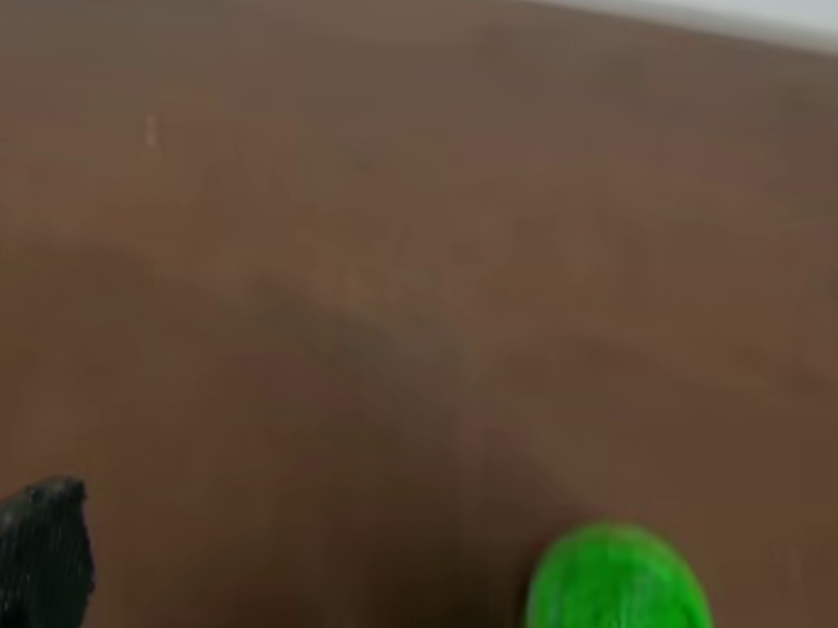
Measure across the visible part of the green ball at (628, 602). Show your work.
Physical span ≈ 4.9 cm
Opposite edges: (528, 602), (704, 602)
Span in pixels = 704 - 528 = 176 px
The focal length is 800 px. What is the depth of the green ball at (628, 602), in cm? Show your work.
Depth = focal length · physical span / span in pixels = 800 · 4.9 / 176 = 22.3 cm
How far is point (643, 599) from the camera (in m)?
0.218
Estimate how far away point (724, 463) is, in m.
0.289
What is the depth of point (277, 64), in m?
0.457
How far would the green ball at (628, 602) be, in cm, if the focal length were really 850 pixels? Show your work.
Depth = focal length · physical span / span in pixels = 850 · 4.9 / 176 = 23.7 cm
